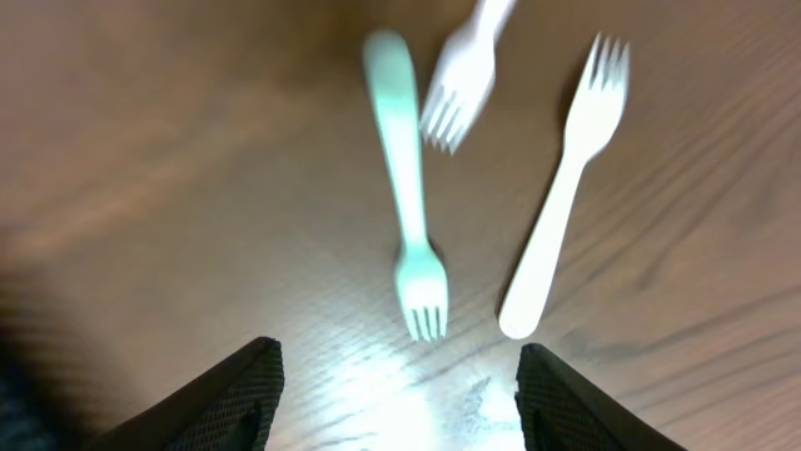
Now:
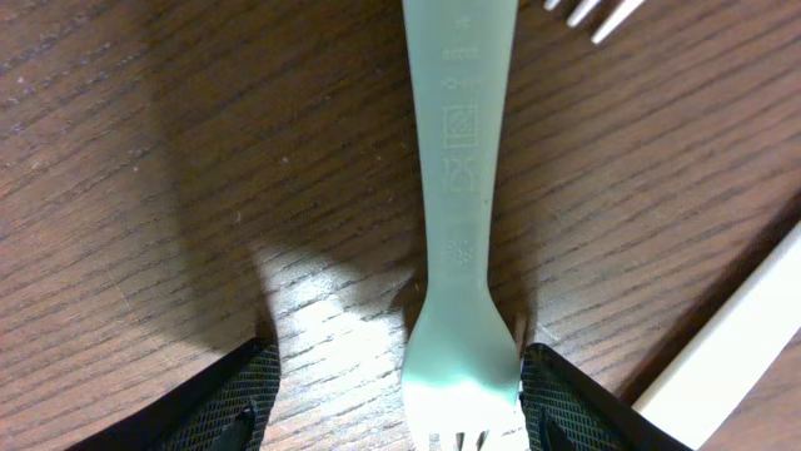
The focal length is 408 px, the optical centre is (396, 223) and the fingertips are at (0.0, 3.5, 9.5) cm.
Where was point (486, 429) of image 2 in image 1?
[437, 305]
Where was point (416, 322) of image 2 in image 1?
[399, 262]
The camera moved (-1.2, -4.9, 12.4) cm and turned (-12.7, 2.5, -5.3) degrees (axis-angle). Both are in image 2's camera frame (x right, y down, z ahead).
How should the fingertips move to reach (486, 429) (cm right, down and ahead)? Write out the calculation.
In image 1: (437, 305)
Lens distortion: small
With the camera's turn undone = (437, 305) rotated by (12.7, -2.5, 5.3) degrees = (415, 216)
Parallax in y = 216 − 429 = -213 px
Pixels from centre = 216 − 223 = -7 px
Depth = (focal length × move down − pixels from centre × move ahead) ÷ parallax = (408 × (-4.9) − (-7) × 12.4) ÷ (-213) = (-1999.2 − (-86.8)) ÷ (-213) = -1912.4 ÷ (-213) = 9.0 cm
Right of the camera = (x − centre x) × depth ÷ focal length = (486 − 396) × 9.0 ÷ 408 = 2.0 cm
Down from the camera = (y − centre y) × depth ÷ focal length = (429 − 223) × 9.0 ÷ 408 = 4.5 cm
Offset = (right, down, depth) − fingertips = (2.0, 4.5, 9.0) − (0.0, 3.5, 9.5) = (2.0, 1.0, -0.5) cm
Is that point where the fingertips would close? maybe
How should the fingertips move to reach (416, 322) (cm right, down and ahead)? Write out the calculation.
In image 1: (399, 262)
Lens distortion: small
With the camera's turn undone = (399, 262) rotated by (12.7, -2.5, 5.3) degrees = (382, 171)
Parallax in y = 171 − 322 = -151 px
Pixels from centre = 171 − 223 = -52 px
Depth = (focal length × move down − pixels from centre × move ahead) ÷ parallax = (408 × (-4.9) − (-52) × 12.4) ÷ (-151) = (-1999.2 − (-644.8)) ÷ (-151) = -1354.4 ÷ (-151) = 9.0 cm
Right of the camera = (x − centre x) × depth ÷ focal length = (416 − 396) × 9.0 ÷ 408 = 0.4 cm
Down from the camera = (y − centre y) × depth ÷ focal length = (322 − 223) × 9.0 ÷ 408 = 2.2 cm
Offset = (right, down, depth) − fingertips = (0.4, 2.2, 9.0) − (0.0, 3.5, 9.5) = (0.4, -1.3, -0.5) cm
Is that point where the fingertips would close? maybe
